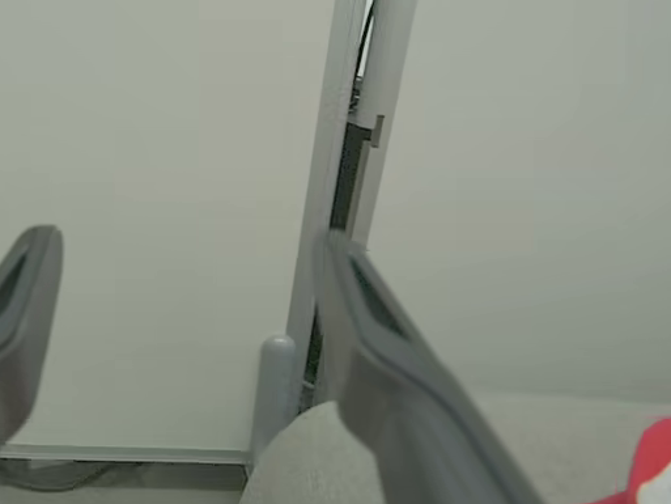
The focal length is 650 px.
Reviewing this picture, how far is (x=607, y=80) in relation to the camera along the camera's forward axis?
0.713 metres

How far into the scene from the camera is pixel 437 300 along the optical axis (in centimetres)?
77.9

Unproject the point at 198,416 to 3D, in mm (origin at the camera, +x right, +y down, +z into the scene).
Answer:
(-165, 199, 764)

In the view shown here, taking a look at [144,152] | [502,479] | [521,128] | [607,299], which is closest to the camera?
[502,479]

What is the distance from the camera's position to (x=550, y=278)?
801 mm

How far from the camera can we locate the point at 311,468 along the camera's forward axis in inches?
16.61

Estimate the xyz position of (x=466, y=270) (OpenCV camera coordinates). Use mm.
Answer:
(142, 19, 771)

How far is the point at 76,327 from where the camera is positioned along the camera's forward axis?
0.677 metres

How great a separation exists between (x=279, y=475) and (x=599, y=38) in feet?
1.750

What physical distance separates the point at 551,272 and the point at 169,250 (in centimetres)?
43.7

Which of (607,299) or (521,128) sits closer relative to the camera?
(521,128)

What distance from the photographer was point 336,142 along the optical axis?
673 mm

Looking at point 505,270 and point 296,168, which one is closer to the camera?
point 296,168

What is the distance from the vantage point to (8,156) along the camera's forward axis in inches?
22.96

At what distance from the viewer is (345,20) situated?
62.5 cm

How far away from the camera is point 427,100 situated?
0.675 m

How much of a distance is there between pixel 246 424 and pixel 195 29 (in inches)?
18.43

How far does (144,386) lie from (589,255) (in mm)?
531

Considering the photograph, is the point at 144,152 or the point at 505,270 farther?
the point at 505,270

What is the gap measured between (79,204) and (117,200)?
0.040 m

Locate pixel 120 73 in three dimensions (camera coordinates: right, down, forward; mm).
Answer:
(-204, -172, 583)

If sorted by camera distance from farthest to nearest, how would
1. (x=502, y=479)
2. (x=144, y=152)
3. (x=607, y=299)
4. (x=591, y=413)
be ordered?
1. (x=607, y=299)
2. (x=144, y=152)
3. (x=591, y=413)
4. (x=502, y=479)

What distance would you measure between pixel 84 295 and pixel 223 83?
0.895 ft
